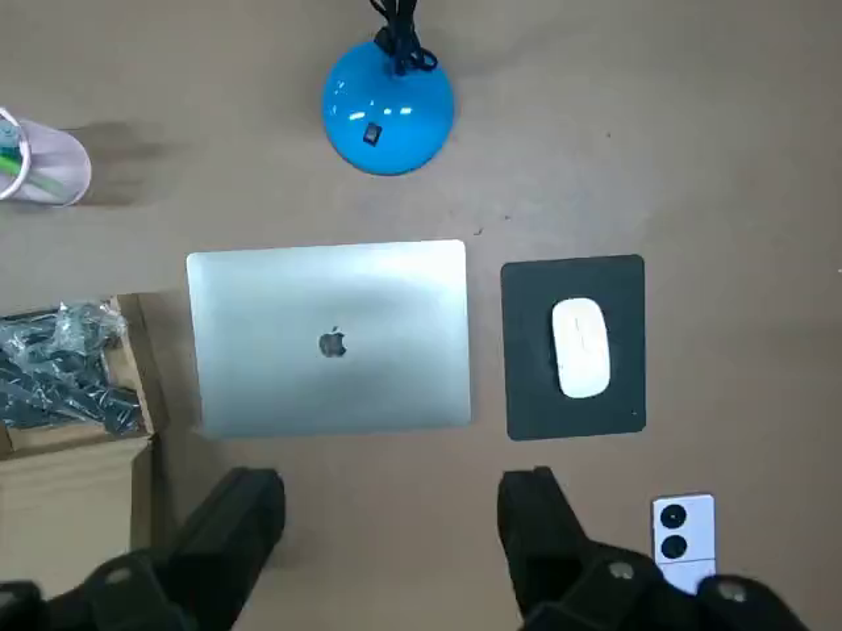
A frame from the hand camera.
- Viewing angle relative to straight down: 7°
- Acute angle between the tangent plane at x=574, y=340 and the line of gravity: 82°
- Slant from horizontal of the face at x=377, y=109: 3°
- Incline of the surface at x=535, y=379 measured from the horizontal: 1°
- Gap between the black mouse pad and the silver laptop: 3.9cm
